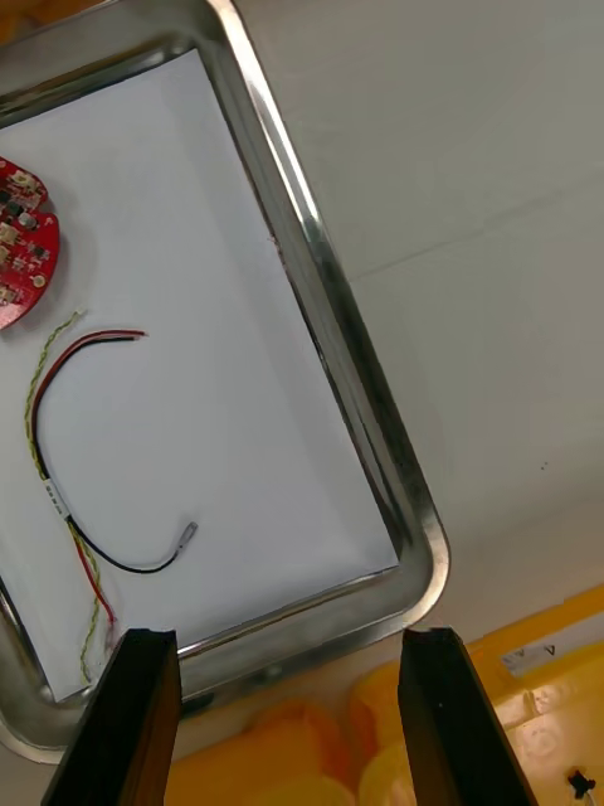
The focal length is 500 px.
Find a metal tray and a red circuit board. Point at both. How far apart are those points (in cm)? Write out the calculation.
Metal tray: pixel (107, 43), depth ~ 24.5 cm
Red circuit board: pixel (28, 244), depth ~ 24.8 cm
Gap across the image ~ 10.8 cm
Depth gap = 24.8 - 24.5 = 0.3 cm
Straight-line distance = sqrt(gap across the image**2 + depth gap**2) = sqrt(10.8**2 + 0.3**2) = 10.8 cm
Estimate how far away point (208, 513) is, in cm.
27.8
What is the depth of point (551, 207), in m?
0.274
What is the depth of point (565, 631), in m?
0.266
